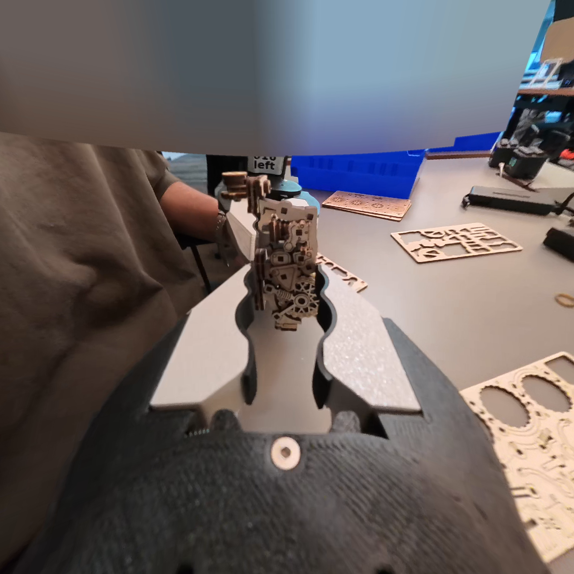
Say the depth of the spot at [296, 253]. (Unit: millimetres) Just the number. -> 144
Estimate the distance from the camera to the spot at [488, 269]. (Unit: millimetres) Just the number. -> 334
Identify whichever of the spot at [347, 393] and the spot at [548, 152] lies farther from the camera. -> spot at [548, 152]
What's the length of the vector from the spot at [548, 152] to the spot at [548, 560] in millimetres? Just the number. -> 774
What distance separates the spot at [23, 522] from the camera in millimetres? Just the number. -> 134
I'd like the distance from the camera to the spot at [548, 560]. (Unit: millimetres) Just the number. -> 133
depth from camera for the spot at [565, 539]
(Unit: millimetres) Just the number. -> 139
